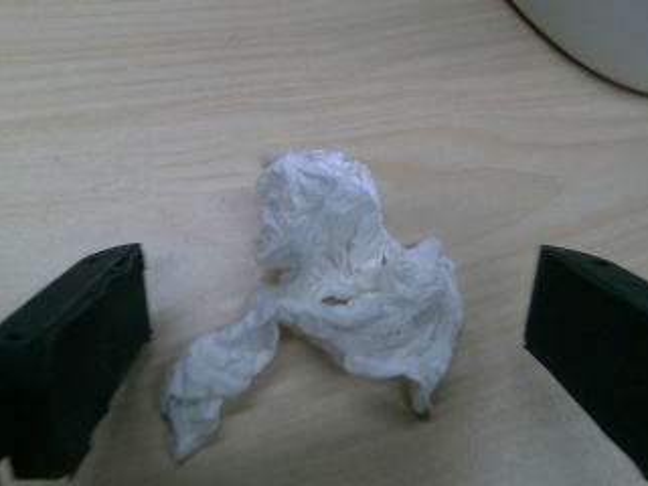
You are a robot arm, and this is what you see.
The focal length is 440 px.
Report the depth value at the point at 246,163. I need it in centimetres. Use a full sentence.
The depth of the point at 246,163 is 12.7 cm.
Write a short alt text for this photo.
A crumpled white tissue lies between two black gripper fingers on a light wooden surface.
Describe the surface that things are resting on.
light wood-grain surface
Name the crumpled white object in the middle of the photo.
a crumpled tissue
